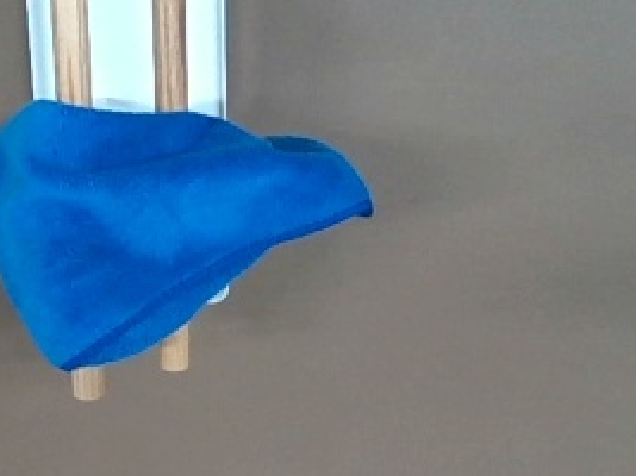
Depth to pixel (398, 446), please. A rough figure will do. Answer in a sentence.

Its depth is about 59 centimeters.

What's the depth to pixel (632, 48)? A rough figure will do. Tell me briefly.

Somewhere near 55 centimeters.

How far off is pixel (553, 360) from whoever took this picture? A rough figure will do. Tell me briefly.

Close to 60 centimeters.

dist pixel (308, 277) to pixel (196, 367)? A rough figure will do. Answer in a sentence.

It's about 9 centimeters.

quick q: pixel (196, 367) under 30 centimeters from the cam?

no

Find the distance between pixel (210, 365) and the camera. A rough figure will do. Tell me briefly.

56 centimeters.

